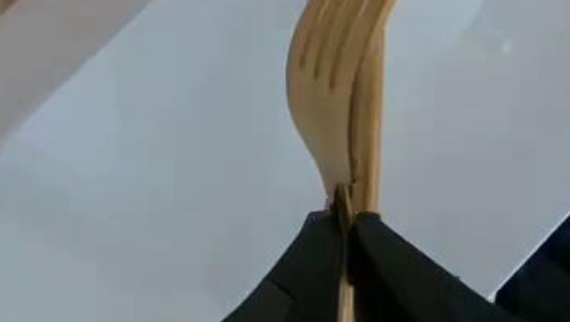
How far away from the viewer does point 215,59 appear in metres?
0.160

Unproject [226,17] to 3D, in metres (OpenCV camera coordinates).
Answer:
(-0.017, -0.042, 0.155)

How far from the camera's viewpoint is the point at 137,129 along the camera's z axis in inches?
6.24

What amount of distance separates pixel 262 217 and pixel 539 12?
0.415ft

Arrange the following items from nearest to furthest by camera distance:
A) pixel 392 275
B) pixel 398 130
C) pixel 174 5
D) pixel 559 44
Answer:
1. pixel 392 275
2. pixel 174 5
3. pixel 559 44
4. pixel 398 130

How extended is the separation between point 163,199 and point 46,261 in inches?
1.56

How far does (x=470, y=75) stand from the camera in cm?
20.0

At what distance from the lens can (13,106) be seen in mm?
84

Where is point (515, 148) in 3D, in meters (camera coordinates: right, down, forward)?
(0.076, -0.004, 0.171)

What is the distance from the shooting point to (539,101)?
0.175m

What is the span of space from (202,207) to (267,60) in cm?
5.7

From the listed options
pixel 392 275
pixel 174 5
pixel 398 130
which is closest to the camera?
pixel 392 275

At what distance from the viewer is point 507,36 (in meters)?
0.195

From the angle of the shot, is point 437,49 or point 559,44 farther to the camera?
point 437,49

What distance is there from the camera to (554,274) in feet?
7.464

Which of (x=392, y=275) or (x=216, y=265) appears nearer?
(x=392, y=275)

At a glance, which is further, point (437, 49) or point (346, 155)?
point (437, 49)

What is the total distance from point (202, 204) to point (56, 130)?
0.191ft

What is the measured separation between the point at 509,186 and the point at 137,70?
4.70 inches

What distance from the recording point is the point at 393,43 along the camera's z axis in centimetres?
19.7

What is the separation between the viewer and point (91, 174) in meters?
0.158

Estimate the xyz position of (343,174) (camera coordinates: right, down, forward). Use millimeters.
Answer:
(11, 3, 100)

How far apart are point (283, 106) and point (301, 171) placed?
3.2 centimetres
